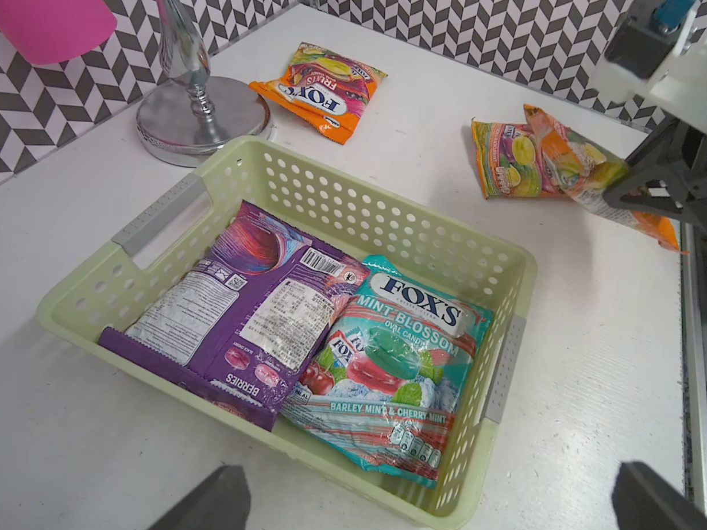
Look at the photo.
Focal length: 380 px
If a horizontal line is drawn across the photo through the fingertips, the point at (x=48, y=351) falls above it.
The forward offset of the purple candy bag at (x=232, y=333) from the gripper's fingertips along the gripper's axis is 17 centimeters.
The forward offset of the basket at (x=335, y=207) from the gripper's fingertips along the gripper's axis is 30 centimeters.
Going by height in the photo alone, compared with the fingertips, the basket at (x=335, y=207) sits higher.
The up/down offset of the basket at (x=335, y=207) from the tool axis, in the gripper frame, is 5 centimeters down.
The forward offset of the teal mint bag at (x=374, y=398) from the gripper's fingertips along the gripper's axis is 16 centimeters.
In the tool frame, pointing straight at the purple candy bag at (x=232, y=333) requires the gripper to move down.
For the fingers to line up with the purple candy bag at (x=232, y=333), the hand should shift 13 centimeters to the left.
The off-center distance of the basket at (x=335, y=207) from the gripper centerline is 7 centimeters to the left.
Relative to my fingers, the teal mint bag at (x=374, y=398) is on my left.
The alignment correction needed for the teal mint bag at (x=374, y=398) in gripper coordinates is 3 centimeters to the left and 15 centimeters down.
